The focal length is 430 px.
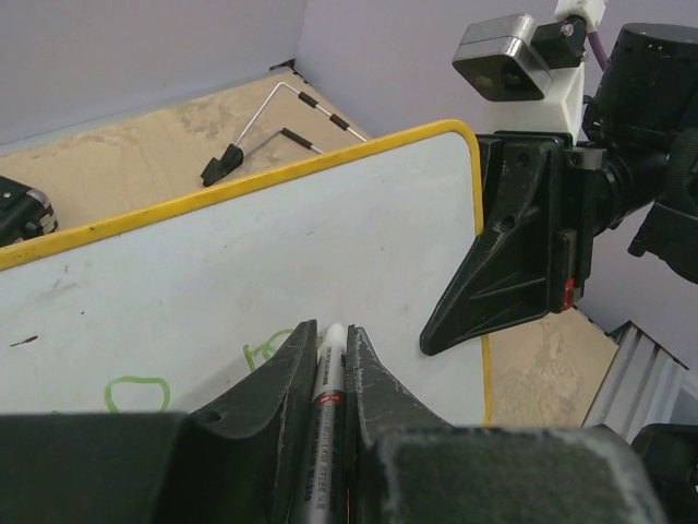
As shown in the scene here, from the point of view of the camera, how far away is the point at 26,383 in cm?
13.7

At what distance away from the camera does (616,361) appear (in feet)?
1.92

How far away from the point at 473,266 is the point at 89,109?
0.58 meters

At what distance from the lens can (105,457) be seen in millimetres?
35

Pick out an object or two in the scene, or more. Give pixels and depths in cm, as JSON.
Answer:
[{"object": "whiteboard", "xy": [327, 218], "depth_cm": 18.3}]

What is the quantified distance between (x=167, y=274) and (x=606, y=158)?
0.840ft

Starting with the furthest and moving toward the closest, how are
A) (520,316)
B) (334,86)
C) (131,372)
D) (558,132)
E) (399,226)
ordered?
(334,86) > (520,316) > (558,132) > (399,226) > (131,372)

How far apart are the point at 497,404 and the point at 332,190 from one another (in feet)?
1.34

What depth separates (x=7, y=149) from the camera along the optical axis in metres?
0.51

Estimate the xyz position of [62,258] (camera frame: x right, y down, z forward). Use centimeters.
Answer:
(-9.6, -0.2, 13.7)

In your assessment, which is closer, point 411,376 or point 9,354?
point 9,354

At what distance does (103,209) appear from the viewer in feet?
1.62

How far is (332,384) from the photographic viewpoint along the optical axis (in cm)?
11.1

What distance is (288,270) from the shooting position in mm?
179

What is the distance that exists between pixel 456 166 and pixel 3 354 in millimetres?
197

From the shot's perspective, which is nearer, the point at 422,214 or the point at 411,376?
the point at 422,214

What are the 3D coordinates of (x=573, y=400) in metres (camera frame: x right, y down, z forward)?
(0.273, 0.169, 0.530)

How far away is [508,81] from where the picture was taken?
223 millimetres
